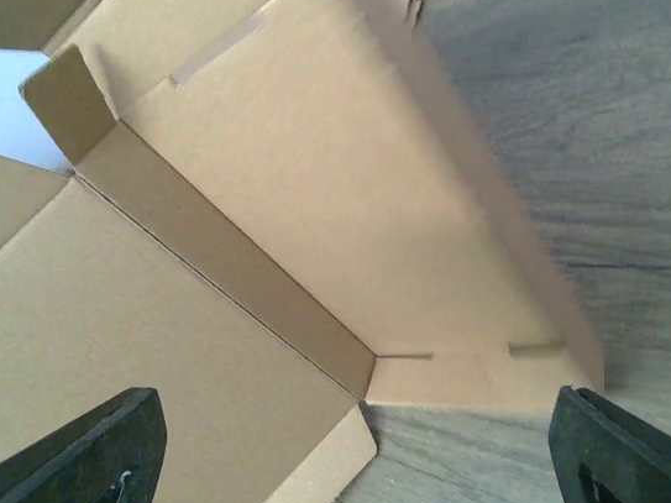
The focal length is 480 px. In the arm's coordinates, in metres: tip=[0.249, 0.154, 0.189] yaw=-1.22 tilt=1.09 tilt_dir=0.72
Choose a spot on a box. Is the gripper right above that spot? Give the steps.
Box: pixel (287, 236)
Going straight down, the gripper lands at: (574, 478)
Error right in the image ≈ -0.079 m
Error up in the image ≈ 0.097 m
Image right, in the arm's axes = (cos(yaw), sin(yaw)) = (cos(-1.22), sin(-1.22)) = (0.344, -0.939)
Image up, in the arm's axes = (-sin(yaw), cos(yaw)) = (0.939, 0.344)
Move = error right × image right + error up × image up = -0.079 × (0.344, -0.939) + 0.097 × (0.939, 0.344) = (0.064, 0.108) m
Target = tip + move = (0.249, 0.154) + (0.064, 0.108) = (0.313, 0.262) m
Distance to move = √(0.064² + 0.108²) = 0.126 m
Lined up (within 0.02 m)? 0.126 ≥ 0.02, so no
